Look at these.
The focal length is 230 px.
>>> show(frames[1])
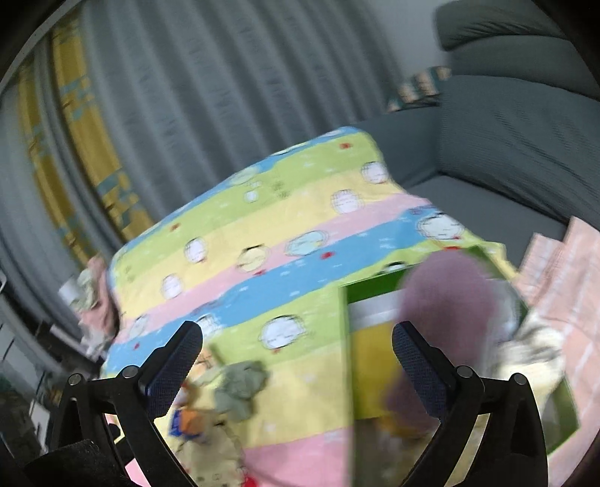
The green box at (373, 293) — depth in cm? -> 29.1 centimetres.
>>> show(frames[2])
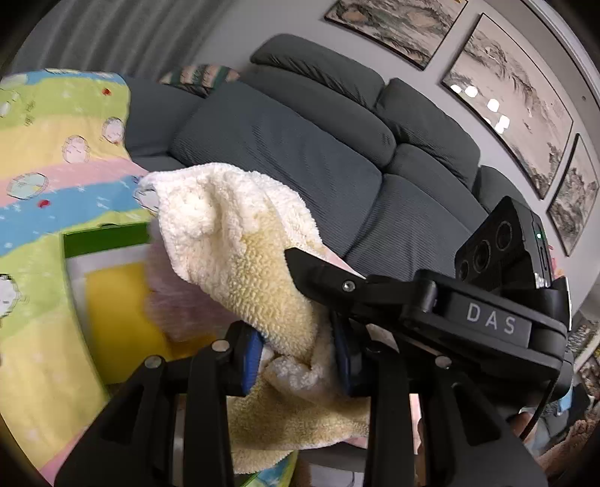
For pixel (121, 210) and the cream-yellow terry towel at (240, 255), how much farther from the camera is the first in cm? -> 21.7 centimetres.
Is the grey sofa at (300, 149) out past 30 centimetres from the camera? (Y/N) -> Y.
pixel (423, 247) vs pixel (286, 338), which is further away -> Pixel (423, 247).
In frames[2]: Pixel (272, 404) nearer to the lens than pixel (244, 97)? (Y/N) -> Y.
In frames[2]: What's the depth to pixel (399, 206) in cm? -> 67.4 centimetres.
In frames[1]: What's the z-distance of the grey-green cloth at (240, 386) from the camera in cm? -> 27.7 centimetres.
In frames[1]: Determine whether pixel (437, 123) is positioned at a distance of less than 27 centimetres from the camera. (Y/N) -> N.
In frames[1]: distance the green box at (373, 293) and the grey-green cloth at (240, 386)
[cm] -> 22.2 centimetres.
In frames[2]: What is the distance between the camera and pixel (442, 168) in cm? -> 76.5 centimetres.
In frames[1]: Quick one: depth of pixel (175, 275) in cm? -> 62.9 centimetres.
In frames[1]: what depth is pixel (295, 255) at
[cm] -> 53.1 centimetres.
